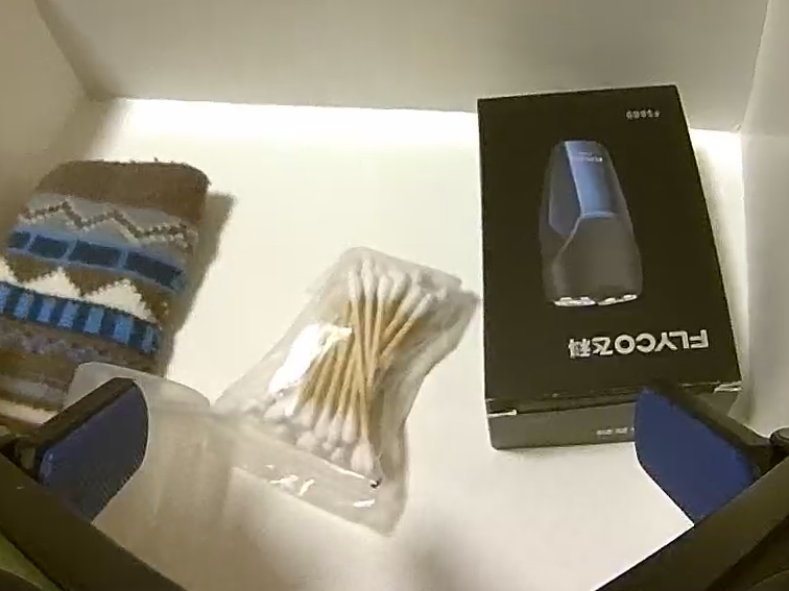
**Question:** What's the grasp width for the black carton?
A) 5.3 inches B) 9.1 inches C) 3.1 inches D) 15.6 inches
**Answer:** C

